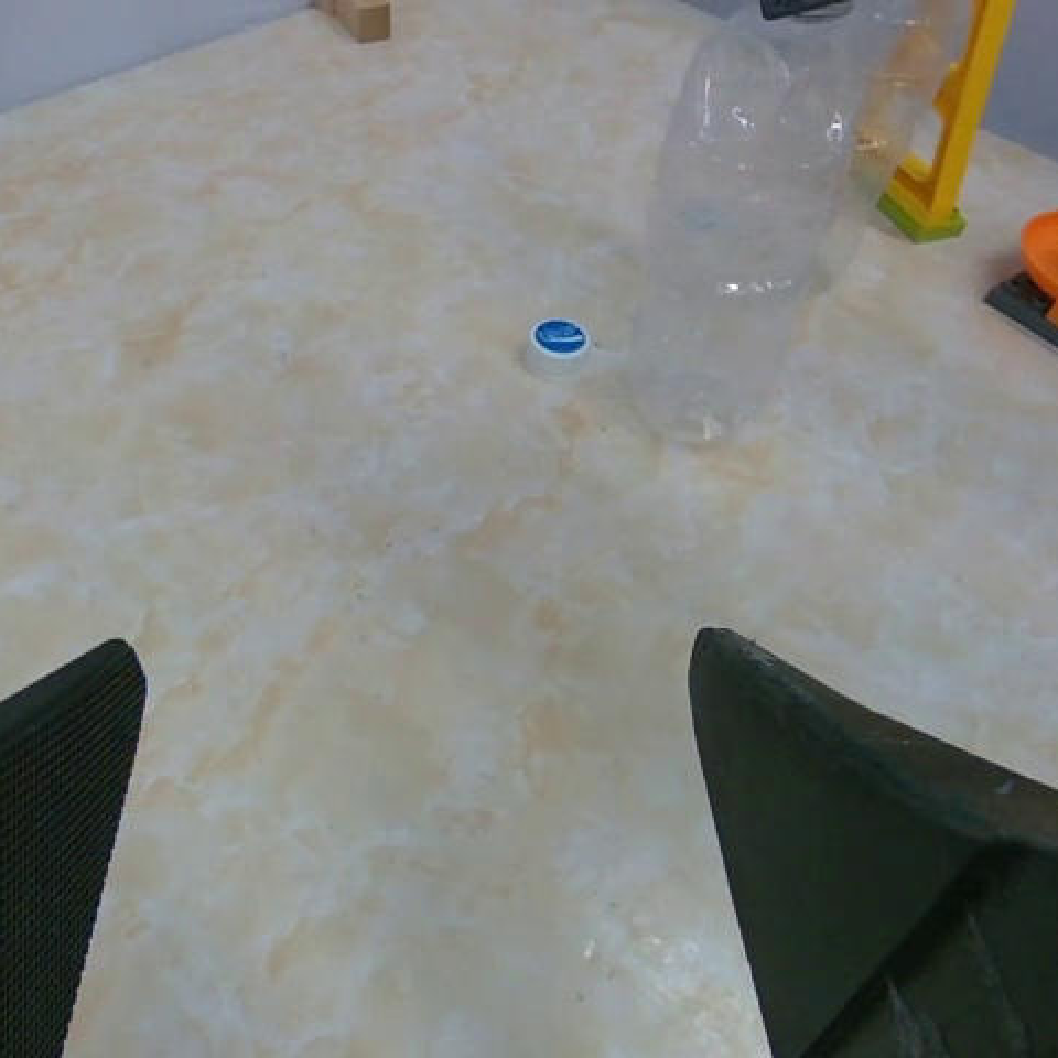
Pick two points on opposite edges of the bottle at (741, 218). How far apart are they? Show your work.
True size ≈ 6.6 cm
Opposite edges: (654, 196), (821, 238)
Size in pixels = sqrt((821 - 654)^2 + (238 - 196)^2) = 172 px
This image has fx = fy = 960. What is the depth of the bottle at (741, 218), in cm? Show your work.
Depth = focal length * true size / size in pixels = 960 * 6.6 / 172 = 36.8 cm
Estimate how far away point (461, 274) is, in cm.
51.5
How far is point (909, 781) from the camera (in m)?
0.090
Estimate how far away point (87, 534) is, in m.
0.393
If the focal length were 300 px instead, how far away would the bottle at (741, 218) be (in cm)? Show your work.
Depth = focal length * true size / size in pixels = 300 * 6.6 / 172 = 11.5 cm
